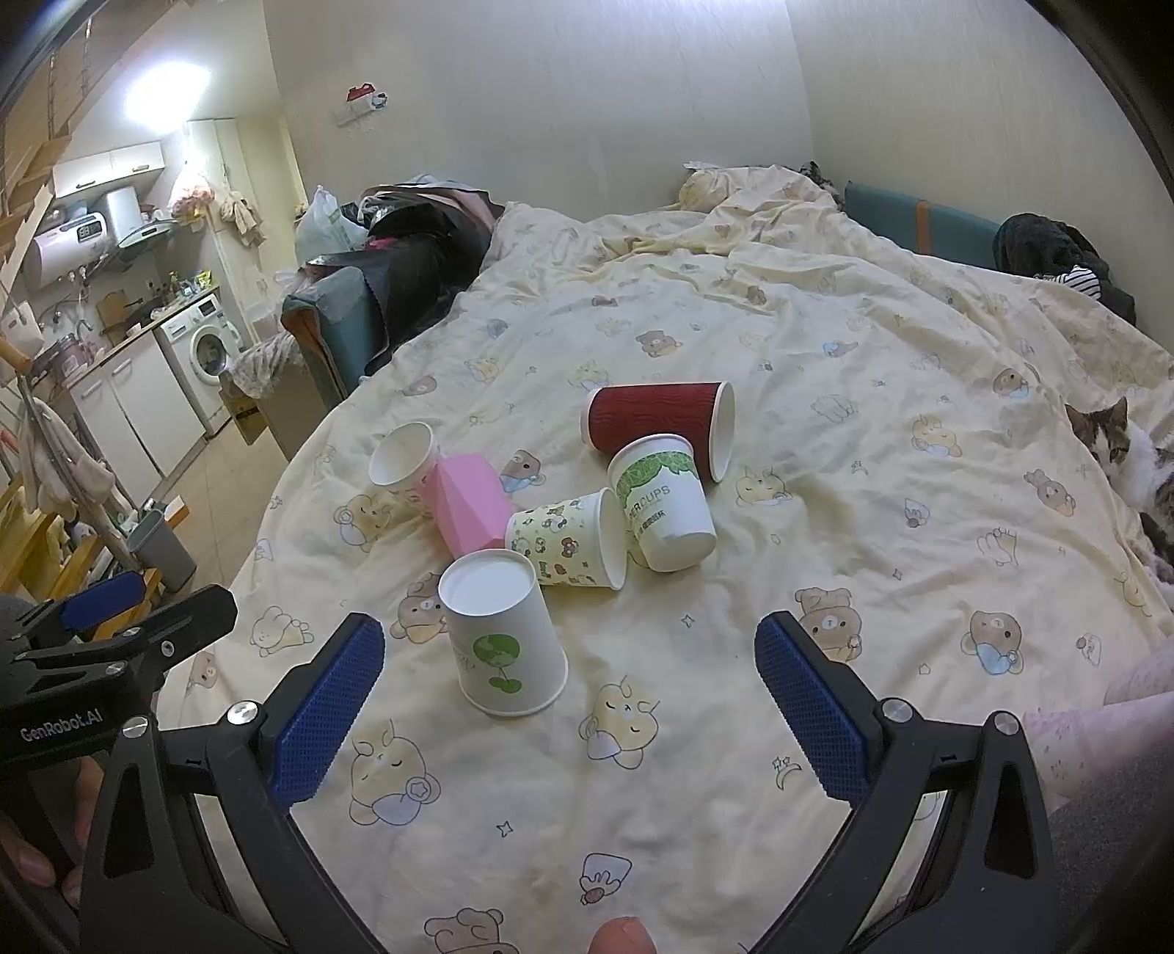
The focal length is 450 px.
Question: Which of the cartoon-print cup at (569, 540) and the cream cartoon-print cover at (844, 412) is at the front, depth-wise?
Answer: The cartoon-print cup.

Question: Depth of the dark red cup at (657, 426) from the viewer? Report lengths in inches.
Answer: 14.3 inches.

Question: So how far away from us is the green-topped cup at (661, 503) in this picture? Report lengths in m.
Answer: 0.301 metres.

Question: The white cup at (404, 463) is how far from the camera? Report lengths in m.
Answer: 0.378 metres.

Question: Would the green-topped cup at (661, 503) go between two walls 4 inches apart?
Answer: Yes.

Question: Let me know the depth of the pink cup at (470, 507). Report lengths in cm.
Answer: 33.1 centimetres.

